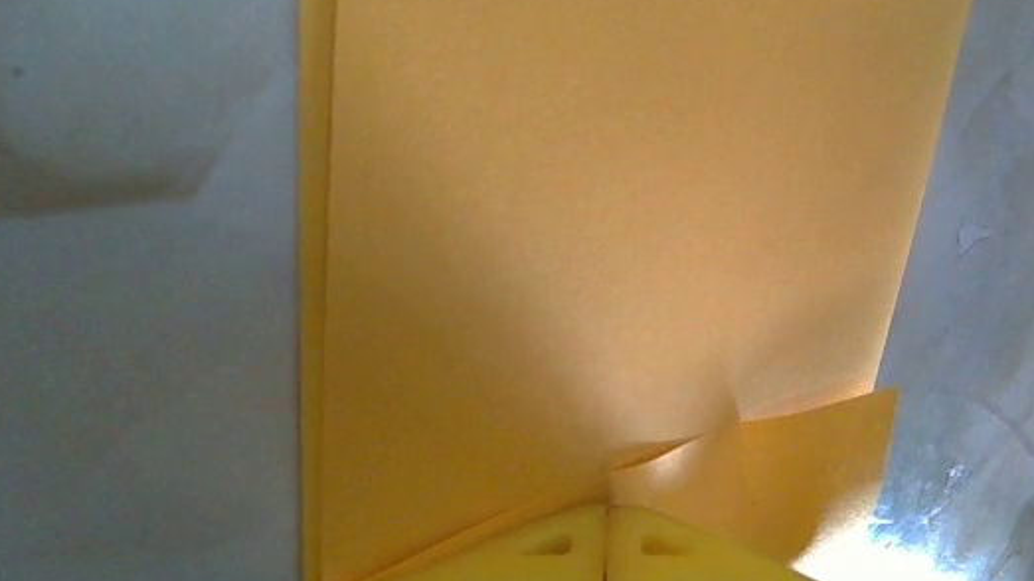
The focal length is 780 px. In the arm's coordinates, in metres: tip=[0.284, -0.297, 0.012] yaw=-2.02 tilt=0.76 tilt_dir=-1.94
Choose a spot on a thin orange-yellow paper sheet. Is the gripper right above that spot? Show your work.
Thin orange-yellow paper sheet: at (633, 28)
Going straight down, the gripper lands at: (594, 539)
Offset right in the picture ≈ 0.004 m
Offset up in the picture ≈ 0.059 m
Picture right, in the arm's axes = (cos(yaw), sin(yaw)) = (cos(-2.02), sin(-2.02)) = (-0.434, -0.901)
Picture up, in the arm's axes = (-sin(yaw), cos(yaw)) = (0.901, -0.434)
Move = offset right × picture right + offset up × picture up = 0.004 × (-0.434, -0.901) + 0.059 × (0.901, -0.434) = (0.051, -0.029) m
Goal = tip + move = (0.284, -0.297) + (0.051, -0.029) = (0.335, -0.326) m
Length of the move = √(0.051² + (-0.029)²) = 0.059 m
Lined up (within 0.02 m)? 0.059 ≥ 0.02, so no
